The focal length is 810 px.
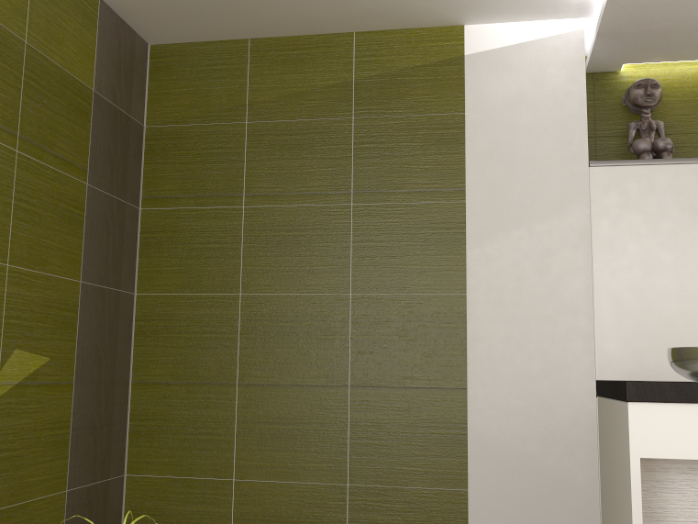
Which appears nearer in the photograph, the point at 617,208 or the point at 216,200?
the point at 617,208

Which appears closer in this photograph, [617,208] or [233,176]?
[617,208]

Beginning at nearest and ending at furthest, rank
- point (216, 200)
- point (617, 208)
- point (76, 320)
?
point (76, 320)
point (617, 208)
point (216, 200)

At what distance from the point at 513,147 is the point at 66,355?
2.11 meters

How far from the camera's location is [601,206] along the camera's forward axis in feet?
11.7

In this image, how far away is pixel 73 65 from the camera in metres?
3.30

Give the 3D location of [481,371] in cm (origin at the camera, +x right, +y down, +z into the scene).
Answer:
(58, 47, 355)

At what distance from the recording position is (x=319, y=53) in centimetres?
388

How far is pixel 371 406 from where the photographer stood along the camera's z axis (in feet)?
11.9

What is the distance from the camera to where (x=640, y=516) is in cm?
212

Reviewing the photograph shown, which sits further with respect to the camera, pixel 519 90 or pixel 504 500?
pixel 519 90

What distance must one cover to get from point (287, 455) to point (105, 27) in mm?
2073

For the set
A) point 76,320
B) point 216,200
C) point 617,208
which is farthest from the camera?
point 216,200

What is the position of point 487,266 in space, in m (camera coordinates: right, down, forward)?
(0.61, 0.02, 3.61)

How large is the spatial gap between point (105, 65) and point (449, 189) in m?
1.63

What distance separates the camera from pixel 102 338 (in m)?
3.54

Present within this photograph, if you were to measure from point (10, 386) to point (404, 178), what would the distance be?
6.15 feet

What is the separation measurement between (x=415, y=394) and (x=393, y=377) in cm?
12

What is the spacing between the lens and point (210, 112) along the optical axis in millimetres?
3939

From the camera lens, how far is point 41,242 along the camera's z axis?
121 inches

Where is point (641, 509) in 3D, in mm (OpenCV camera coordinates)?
(752, 636, 2118)

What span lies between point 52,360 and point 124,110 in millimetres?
1256

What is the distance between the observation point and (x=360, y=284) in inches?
145
